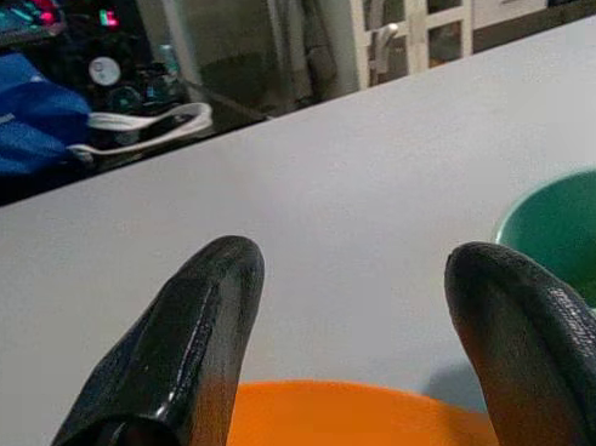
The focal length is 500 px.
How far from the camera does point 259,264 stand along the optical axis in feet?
0.349

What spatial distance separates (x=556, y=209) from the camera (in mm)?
221

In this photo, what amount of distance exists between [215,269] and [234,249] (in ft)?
0.034

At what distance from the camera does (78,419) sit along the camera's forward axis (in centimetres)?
6.2

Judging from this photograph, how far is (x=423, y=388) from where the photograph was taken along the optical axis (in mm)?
218

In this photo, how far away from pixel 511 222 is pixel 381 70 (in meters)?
0.842

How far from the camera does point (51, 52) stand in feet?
2.759

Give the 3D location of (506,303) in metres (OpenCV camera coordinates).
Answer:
(0.033, 0.013, 0.077)

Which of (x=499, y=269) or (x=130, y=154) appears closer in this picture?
(x=499, y=269)

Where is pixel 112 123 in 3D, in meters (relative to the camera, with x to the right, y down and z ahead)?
(-0.248, -0.134, 0.671)

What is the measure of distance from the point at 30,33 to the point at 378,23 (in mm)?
623

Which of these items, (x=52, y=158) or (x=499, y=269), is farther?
(x=52, y=158)

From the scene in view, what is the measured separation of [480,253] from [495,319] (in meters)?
0.014

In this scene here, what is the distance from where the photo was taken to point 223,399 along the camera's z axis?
3.05 inches

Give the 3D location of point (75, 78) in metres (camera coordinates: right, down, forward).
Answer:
(-0.378, -0.248, 0.852)

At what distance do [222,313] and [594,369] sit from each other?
51 mm

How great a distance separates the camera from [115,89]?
33.80 inches

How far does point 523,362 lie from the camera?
0.234 ft

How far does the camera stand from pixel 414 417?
0.637ft

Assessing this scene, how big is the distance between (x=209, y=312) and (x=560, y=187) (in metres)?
0.198
